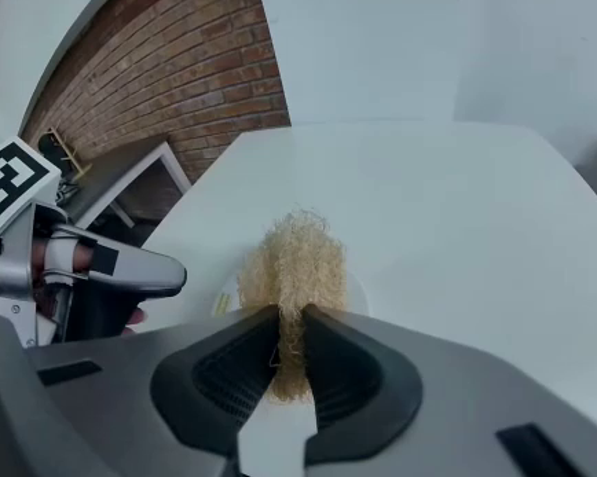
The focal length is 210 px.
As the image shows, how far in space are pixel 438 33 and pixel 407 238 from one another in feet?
1.386

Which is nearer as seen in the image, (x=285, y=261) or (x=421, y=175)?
(x=285, y=261)

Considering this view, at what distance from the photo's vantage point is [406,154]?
316 mm

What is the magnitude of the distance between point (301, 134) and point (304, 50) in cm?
19.2

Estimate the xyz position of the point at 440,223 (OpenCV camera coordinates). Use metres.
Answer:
(0.170, -0.013, 0.222)

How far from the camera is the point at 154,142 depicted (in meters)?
0.774

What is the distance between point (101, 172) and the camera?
2.335 ft

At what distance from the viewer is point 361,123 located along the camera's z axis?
0.421 meters

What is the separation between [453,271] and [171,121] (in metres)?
1.081

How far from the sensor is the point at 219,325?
0.082 meters

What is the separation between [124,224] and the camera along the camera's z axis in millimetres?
1659

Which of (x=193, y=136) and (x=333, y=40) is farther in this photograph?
(x=193, y=136)

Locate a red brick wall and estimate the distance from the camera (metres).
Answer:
[168,70], 0.564 metres

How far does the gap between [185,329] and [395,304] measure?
0.568 ft

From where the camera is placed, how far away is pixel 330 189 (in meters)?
0.296

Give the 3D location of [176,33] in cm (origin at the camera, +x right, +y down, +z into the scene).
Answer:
(-43.6, -70.1, 44.7)

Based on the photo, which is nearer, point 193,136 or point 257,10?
point 257,10

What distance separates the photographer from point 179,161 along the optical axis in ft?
3.079
